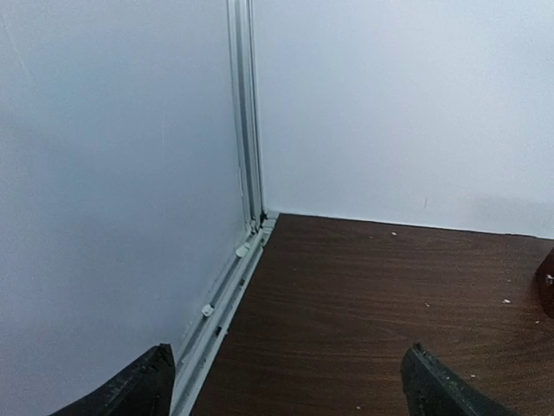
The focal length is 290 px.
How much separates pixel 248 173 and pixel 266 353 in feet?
1.020

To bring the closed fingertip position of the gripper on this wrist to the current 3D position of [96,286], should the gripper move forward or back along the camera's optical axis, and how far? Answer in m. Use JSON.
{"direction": "forward", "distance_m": 0.105}

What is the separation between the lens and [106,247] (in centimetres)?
20.9

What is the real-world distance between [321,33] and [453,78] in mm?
213

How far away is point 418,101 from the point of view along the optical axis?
394 millimetres

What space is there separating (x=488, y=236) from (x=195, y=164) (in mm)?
495

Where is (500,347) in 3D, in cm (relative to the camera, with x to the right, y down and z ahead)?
(25.1, 15.2, 25.1)

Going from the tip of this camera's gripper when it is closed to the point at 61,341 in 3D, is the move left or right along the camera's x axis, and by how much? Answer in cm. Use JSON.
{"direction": "left", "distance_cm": 16.6}

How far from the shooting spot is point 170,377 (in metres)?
0.090

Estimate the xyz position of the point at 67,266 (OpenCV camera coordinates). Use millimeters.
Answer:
(-158, 36, 169)

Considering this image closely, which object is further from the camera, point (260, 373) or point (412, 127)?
point (412, 127)

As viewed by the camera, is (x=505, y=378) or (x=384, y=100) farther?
(x=384, y=100)

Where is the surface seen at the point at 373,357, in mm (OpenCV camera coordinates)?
(92, 146, 269)

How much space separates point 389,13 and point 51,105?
0.431 m

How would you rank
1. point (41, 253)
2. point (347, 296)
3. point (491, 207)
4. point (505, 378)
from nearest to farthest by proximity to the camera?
point (41, 253), point (505, 378), point (347, 296), point (491, 207)

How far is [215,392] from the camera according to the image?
9.40 inches

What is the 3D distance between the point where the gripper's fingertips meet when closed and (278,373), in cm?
19.5

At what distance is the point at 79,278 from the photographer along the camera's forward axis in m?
0.180

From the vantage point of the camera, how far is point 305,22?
37.6cm

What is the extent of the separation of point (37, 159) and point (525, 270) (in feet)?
1.955

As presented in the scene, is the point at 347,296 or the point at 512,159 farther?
the point at 512,159

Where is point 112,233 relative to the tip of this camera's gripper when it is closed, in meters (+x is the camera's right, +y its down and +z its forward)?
(-0.147, -0.038, 0.122)

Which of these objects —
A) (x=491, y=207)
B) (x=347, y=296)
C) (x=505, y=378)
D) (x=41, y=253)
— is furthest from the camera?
(x=491, y=207)

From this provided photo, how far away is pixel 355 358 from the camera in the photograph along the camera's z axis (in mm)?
270

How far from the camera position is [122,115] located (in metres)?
0.210

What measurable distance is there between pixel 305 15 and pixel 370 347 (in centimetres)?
45.7

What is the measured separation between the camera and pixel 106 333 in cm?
20.6
